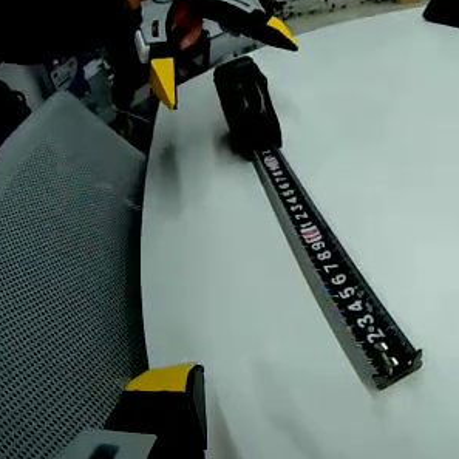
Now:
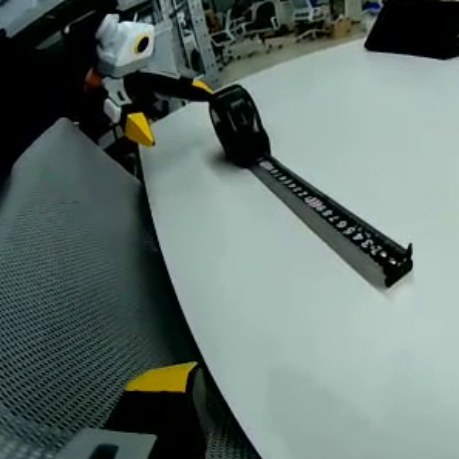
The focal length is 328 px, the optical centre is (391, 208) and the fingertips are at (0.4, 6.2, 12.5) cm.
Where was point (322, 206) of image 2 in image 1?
[303, 213]
